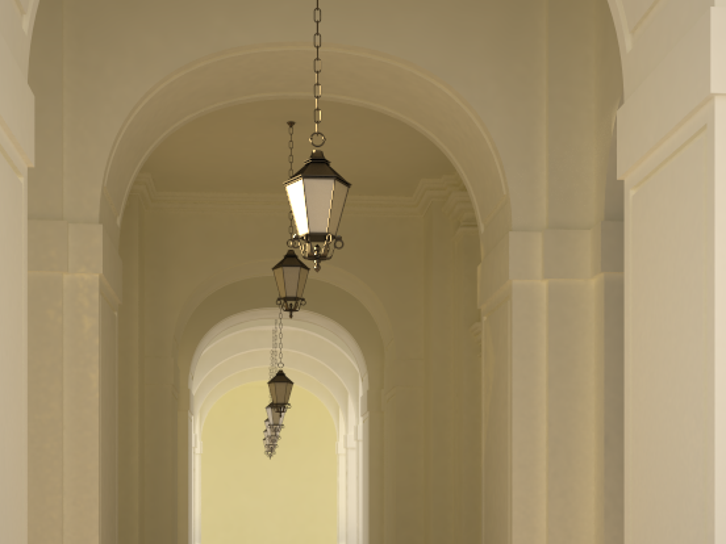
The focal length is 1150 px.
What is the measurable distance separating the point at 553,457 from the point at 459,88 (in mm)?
3351

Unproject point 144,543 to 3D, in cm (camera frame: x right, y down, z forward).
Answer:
(-346, 421, 1766)

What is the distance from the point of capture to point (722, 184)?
5919 mm

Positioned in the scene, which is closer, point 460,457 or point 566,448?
point 566,448

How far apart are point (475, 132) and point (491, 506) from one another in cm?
346

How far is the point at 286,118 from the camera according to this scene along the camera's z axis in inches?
611

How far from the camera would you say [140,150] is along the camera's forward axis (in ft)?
37.2

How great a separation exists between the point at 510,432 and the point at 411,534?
851 cm

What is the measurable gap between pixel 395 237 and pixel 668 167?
12.6 metres

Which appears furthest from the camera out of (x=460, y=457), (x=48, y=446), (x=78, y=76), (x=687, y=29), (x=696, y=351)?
(x=460, y=457)

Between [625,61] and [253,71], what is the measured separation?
4.61 m

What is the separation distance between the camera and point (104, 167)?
404 inches

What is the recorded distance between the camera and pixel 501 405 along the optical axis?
10597mm

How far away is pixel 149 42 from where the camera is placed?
10.5 metres

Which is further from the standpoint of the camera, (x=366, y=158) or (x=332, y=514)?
(x=332, y=514)

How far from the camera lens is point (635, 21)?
7.22m

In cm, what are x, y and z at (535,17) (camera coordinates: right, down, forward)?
(152, -219, 1089)

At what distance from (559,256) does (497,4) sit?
2.31 metres

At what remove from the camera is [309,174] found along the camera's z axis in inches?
338

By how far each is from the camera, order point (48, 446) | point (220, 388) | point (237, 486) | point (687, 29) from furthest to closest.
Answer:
point (237, 486) → point (220, 388) → point (48, 446) → point (687, 29)

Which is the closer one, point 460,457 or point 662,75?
point 662,75

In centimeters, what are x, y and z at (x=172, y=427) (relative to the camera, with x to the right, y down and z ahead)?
(-308, 248, 1850)

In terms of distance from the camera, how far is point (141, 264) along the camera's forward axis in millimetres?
18148
